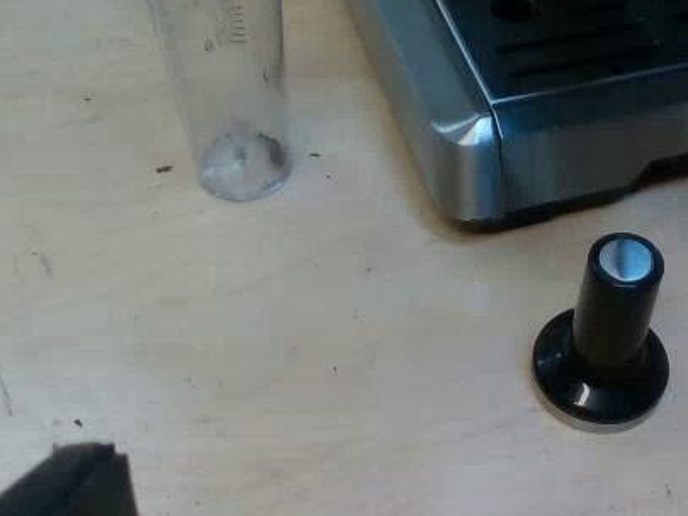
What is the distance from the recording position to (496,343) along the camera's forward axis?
0.387 metres

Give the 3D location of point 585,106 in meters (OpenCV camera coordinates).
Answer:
(0.093, -0.059, 0.394)

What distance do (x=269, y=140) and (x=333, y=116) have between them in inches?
2.23

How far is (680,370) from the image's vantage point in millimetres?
377

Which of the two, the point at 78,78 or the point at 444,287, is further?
the point at 78,78

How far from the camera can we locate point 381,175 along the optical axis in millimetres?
447

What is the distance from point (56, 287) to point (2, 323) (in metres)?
0.024

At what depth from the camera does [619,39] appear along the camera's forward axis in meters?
0.415

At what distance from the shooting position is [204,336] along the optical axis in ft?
1.296

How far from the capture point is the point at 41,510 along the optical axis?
0.326 feet

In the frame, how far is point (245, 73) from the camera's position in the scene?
1.279 ft

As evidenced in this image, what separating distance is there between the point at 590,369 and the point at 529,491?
0.159 feet

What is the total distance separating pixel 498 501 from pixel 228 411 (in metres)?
0.101

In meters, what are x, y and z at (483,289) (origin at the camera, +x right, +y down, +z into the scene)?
(0.055, 0.012, 0.405)

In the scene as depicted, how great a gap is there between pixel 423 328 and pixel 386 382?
0.094ft

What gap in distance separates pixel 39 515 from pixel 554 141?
1.050 feet

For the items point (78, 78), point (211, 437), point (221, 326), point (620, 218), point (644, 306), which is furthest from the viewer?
point (78, 78)

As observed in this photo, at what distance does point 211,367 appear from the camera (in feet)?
1.265

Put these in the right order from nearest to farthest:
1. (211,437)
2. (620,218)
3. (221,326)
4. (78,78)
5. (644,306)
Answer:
(644,306)
(211,437)
(221,326)
(620,218)
(78,78)

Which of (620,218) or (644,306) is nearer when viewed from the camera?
(644,306)

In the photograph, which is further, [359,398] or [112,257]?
[112,257]

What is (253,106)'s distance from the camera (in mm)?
405

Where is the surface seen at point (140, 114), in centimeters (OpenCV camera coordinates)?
(-9.2, -6.5, 47.7)
